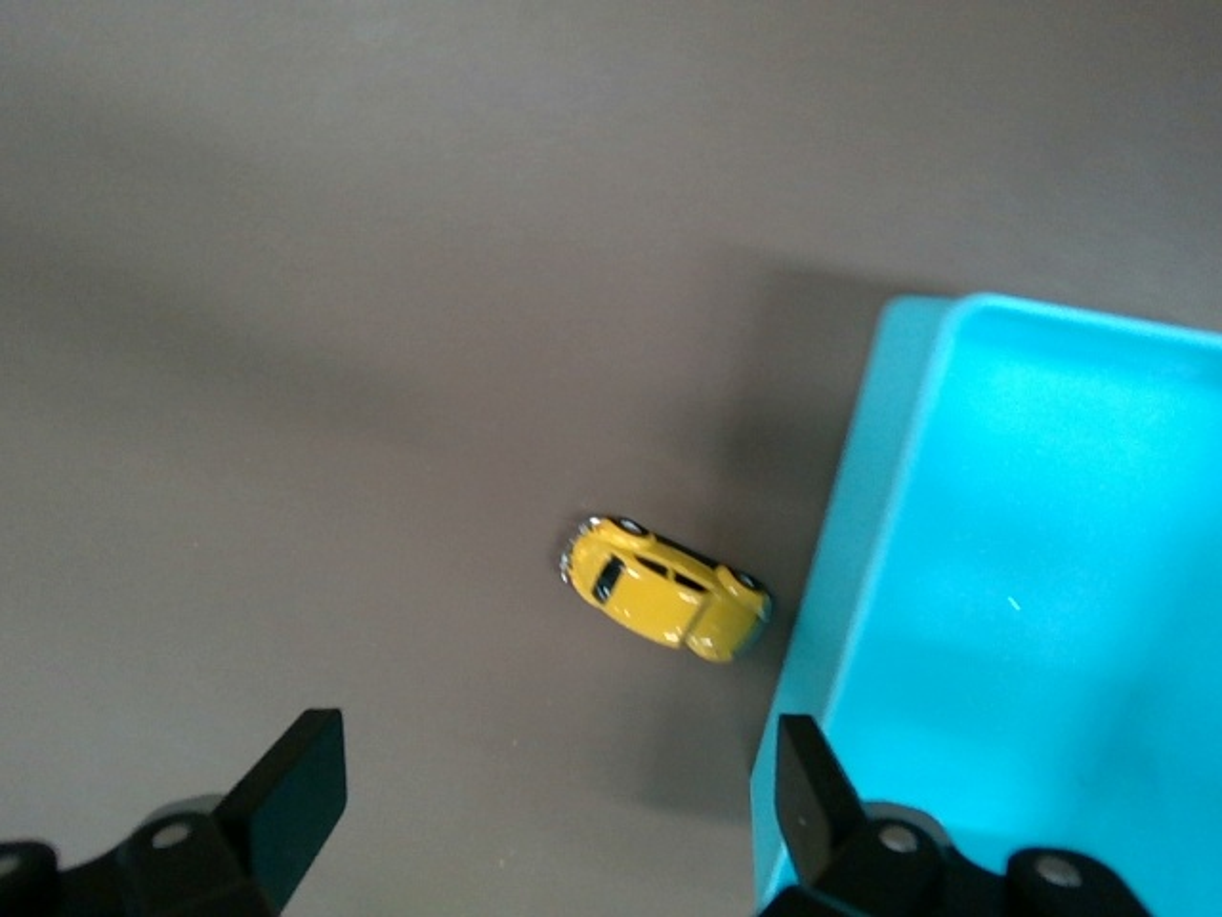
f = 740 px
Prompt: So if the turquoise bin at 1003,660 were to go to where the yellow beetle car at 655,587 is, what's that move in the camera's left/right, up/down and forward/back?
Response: Left: 195mm, up: 47mm, back: 36mm

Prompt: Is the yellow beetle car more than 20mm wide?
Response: Yes

